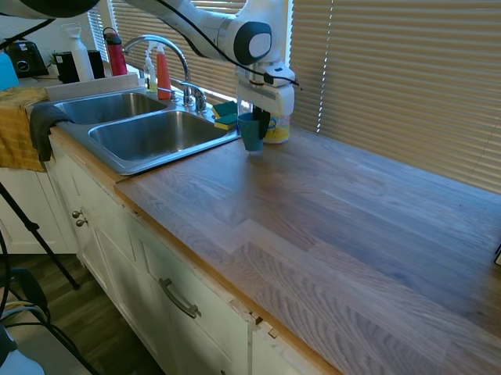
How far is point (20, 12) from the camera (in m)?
0.33
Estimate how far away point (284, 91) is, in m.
0.71
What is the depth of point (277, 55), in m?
0.71
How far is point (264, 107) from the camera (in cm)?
78.5
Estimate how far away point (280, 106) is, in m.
0.73
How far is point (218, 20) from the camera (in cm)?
62.6
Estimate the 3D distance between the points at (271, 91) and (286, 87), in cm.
4.2
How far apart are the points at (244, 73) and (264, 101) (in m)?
0.10
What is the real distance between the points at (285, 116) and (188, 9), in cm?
30.4
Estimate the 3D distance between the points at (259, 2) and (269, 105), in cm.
22.4
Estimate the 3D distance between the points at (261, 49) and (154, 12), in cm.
23.9
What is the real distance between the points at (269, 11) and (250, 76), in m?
0.15
